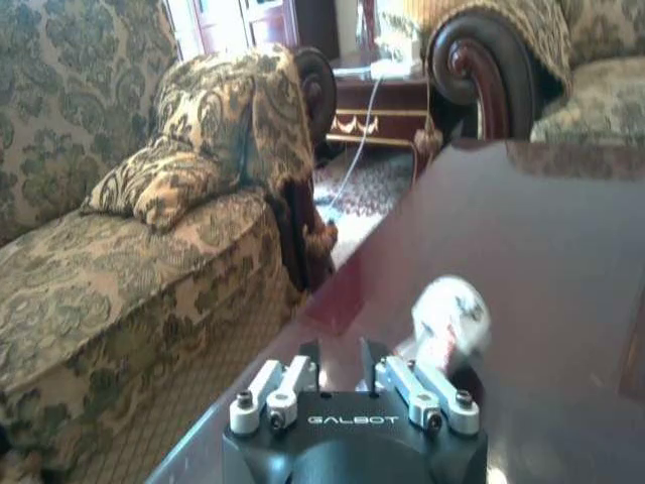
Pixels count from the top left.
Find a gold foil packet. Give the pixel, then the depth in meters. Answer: I'd need a view that shows the gold foil packet, and this one doesn't.
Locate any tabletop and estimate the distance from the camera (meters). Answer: x=544, y=243, 0.37 m
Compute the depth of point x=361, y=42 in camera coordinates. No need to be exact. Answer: About 1.92 m from the camera.
